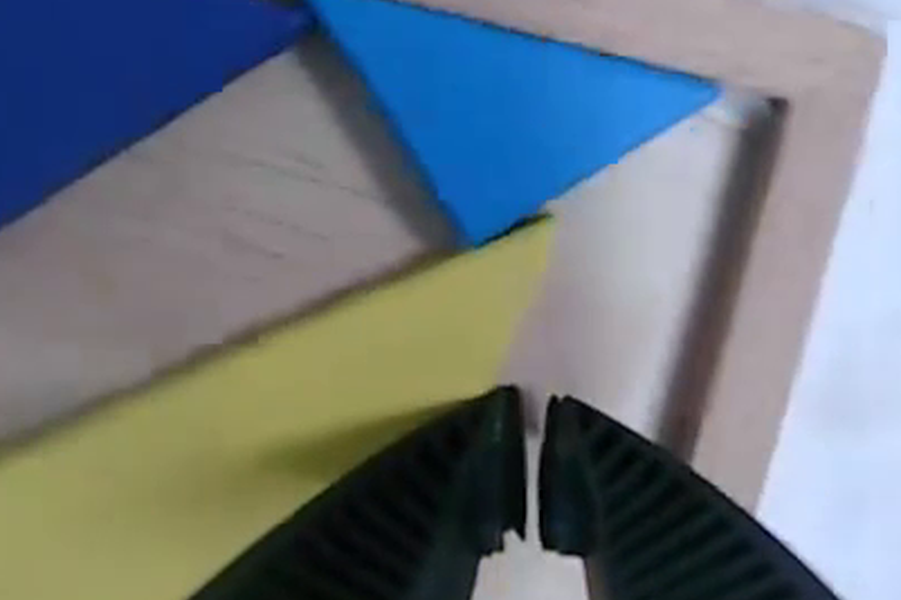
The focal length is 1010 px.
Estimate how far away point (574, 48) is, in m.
0.12
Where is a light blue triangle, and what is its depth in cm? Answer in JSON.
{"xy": [490, 104], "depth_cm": 11.8}
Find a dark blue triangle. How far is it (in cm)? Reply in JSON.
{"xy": [10, 95], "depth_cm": 11.2}
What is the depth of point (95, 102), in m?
0.11
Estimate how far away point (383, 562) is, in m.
0.10
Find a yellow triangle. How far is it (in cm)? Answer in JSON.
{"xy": [167, 500], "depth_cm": 12.5}
